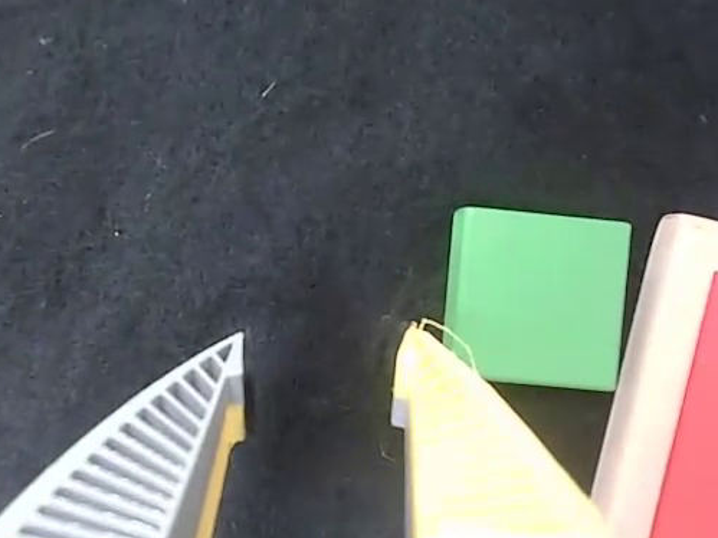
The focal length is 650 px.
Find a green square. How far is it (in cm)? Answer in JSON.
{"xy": [541, 295], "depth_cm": 13.2}
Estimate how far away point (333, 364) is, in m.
0.138
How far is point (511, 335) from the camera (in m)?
0.132
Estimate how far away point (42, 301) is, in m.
0.136
